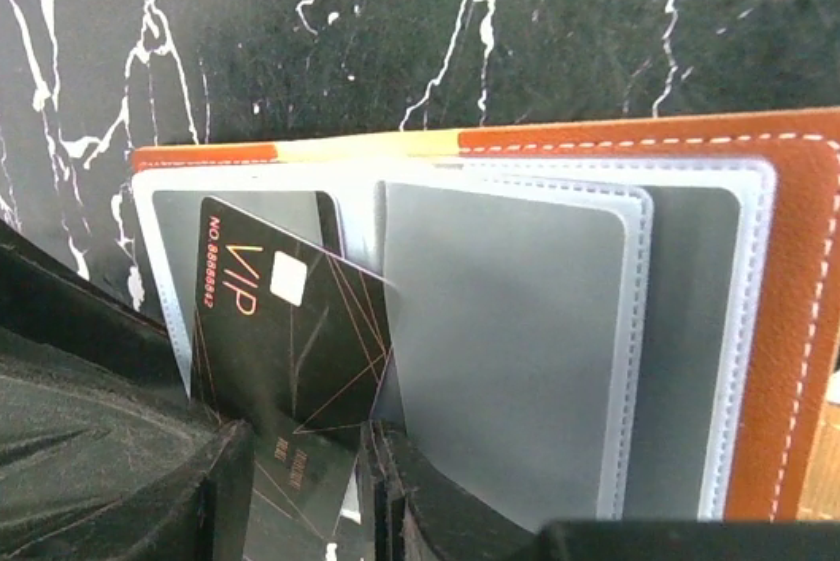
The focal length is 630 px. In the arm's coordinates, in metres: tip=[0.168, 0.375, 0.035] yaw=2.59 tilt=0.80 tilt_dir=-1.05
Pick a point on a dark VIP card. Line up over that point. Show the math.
Dark VIP card: at (291, 321)
Going straight down, the gripper lands at: (321, 420)
Error right in the image ≈ -0.007 m
Error up in the image ≈ 0.025 m
Image right, in the arm's axes = (cos(yaw), sin(yaw)) = (cos(2.59), sin(2.59)) = (-0.852, 0.524)
Image up, in the arm's axes = (-sin(yaw), cos(yaw)) = (-0.524, -0.852)
Move = error right * image right + error up * image up = -0.007 * (-0.852, 0.524) + 0.025 * (-0.524, -0.852) = (-0.007, -0.025) m
New position = tip + move = (0.168, 0.375) + (-0.007, -0.025) = (0.161, 0.350) m
Length of the move = sqrt((-0.007)^2 + (-0.025)^2) = 0.026 m
Lined up before the move (within 0.02 m)? 0.026 >= 0.02, so no
